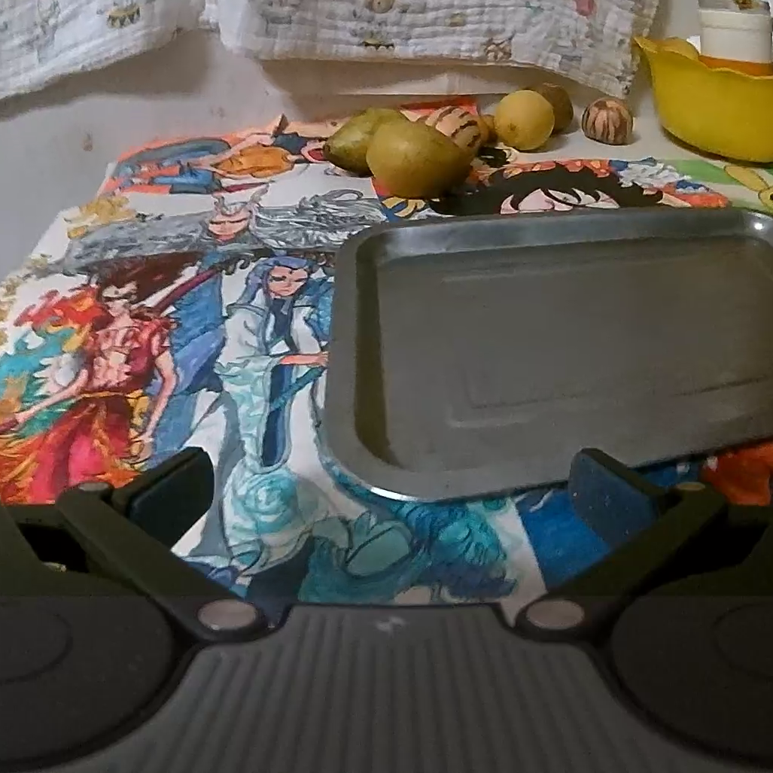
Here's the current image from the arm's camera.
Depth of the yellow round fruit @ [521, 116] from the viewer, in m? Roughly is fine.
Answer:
0.47 m
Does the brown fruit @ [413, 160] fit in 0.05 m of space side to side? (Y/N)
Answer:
N
